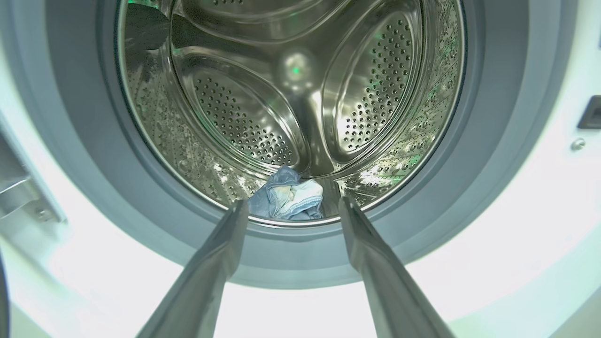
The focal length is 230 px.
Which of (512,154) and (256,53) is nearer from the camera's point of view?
(512,154)

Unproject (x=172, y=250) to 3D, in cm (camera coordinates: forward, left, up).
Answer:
(18.9, 10.5, -7.0)

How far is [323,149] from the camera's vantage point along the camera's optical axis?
1.616ft

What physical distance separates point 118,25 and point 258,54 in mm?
269

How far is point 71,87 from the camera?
133mm

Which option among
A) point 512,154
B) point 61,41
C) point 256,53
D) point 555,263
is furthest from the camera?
point 256,53

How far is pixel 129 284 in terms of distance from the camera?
0.202 meters

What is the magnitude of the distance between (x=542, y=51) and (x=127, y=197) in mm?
279

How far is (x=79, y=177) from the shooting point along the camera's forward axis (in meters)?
0.151

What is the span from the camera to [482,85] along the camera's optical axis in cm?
15.3

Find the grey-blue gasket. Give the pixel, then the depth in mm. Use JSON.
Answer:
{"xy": [94, 164], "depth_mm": 150}

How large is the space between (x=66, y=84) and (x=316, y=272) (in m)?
0.224

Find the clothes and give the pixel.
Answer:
(281,199)

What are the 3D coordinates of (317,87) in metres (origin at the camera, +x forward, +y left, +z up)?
(0.436, -0.032, 0.147)

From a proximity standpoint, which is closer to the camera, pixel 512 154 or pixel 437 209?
pixel 512 154

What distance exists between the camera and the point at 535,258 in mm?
181

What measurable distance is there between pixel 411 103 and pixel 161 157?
0.414 metres

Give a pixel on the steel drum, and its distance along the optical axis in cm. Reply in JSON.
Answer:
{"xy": [244, 117], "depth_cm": 46.6}

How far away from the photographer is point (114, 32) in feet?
0.551

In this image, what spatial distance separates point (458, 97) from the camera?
0.580 feet
